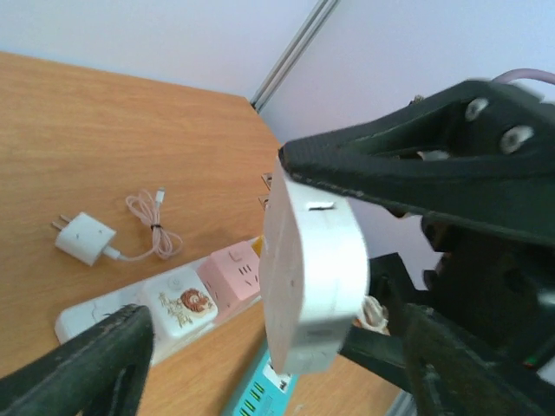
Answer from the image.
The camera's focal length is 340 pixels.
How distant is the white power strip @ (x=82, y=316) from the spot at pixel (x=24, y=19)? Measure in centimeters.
43.8 cm
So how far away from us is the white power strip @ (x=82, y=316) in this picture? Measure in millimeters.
298 mm
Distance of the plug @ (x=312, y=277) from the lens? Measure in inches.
3.3 in
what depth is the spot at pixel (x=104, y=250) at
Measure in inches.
14.4 in
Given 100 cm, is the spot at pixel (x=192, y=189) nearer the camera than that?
Yep
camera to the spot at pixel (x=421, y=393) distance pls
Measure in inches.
3.1 in
